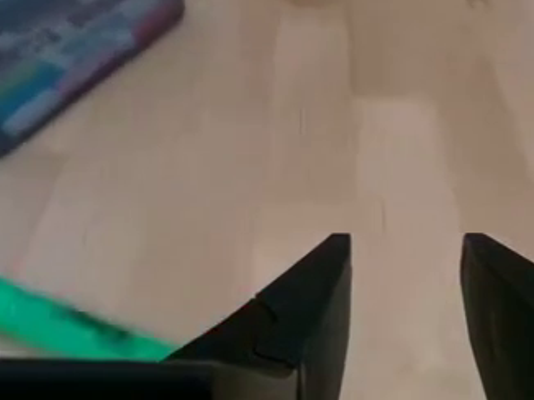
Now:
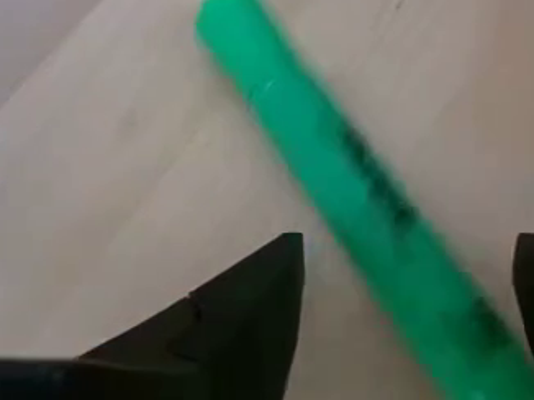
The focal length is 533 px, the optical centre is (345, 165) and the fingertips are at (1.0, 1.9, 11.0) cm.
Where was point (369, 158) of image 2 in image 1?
[89, 318]
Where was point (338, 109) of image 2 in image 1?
[62, 304]
